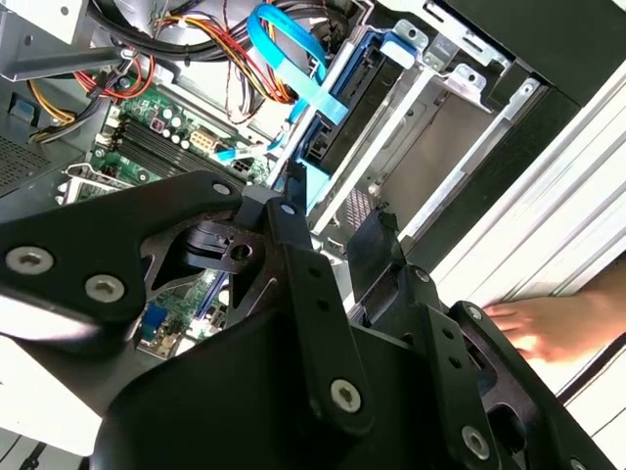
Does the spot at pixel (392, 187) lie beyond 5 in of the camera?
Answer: yep
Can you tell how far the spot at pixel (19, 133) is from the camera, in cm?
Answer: It's 34.2 cm away.
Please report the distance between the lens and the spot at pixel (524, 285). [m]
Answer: Roughly 0.425 m.
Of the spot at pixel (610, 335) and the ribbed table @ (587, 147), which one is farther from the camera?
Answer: The spot at pixel (610, 335) sits farther back.
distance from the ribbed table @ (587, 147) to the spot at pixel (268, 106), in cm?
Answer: Roughly 29.3 cm.
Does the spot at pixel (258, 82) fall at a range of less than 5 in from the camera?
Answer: nope
